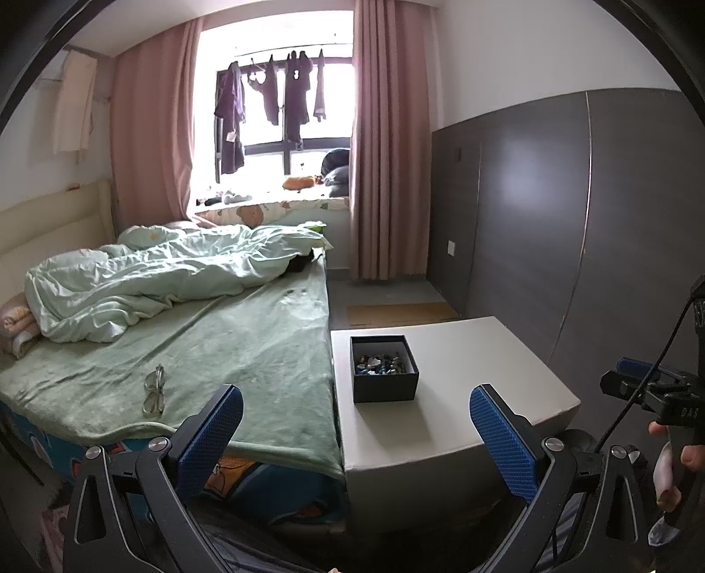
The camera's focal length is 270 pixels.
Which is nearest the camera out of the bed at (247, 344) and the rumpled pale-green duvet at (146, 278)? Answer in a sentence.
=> Out of the bed at (247, 344) and the rumpled pale-green duvet at (146, 278), closest to the camera is the bed.
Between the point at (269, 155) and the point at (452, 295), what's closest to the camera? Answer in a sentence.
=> The point at (269, 155) and the point at (452, 295) differ in depth, and the closer of them is the point at (452, 295).
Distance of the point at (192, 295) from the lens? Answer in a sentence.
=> The camera sees the point at (192, 295) at a depth of 77.6 centimetres.
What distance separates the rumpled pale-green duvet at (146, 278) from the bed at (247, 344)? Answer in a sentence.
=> Going straight from the rumpled pale-green duvet at (146, 278) to the bed at (247, 344) covers 52.9 centimetres.
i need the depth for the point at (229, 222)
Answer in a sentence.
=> The camera sees the point at (229, 222) at a depth of 182.1 centimetres.
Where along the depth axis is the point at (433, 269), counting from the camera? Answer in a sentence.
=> The range from the camera to the point at (433, 269) is 198.0 centimetres.
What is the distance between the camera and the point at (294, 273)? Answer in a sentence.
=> Relative to the camera, the point at (294, 273) sits at a depth of 99.3 centimetres.
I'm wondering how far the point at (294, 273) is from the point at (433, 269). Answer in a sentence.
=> The point at (294, 273) lies at a distance from the point at (433, 269) of about 129.4 centimetres.
